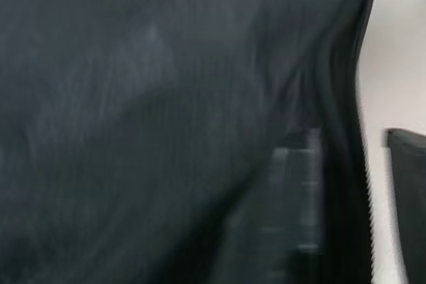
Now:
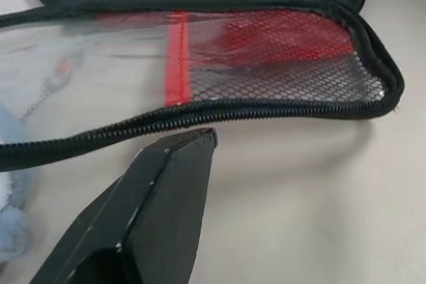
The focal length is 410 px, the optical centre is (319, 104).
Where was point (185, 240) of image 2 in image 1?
on the gripper
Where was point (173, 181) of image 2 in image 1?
on the gripper
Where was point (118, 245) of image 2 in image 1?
on the gripper
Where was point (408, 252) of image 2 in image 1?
out of view
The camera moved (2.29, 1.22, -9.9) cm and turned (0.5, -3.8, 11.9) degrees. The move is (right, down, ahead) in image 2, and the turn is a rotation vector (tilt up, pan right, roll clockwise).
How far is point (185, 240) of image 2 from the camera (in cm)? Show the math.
In image 1: it moves with the camera, so can't triangulate
Depth ≈ 7.8 cm
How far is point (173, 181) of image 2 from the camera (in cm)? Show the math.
In image 1: it moves with the camera, so can't triangulate
Depth ≈ 7.3 cm
